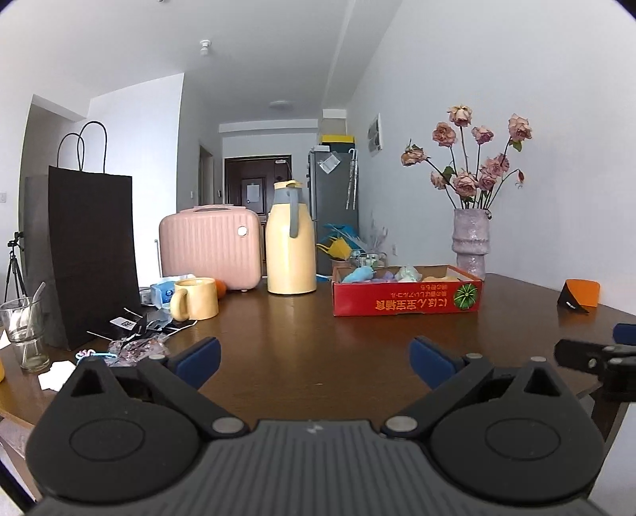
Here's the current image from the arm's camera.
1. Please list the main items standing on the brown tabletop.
Black paper bag, yellow mug, pink case, yellow jug, red box, vase of flowers
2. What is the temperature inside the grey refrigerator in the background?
The temperature inside the refrigerator cannot be determined from the photograph.
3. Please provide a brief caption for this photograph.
Gripper facing a cluttered household table
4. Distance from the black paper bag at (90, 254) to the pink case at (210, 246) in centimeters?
37.8 cm
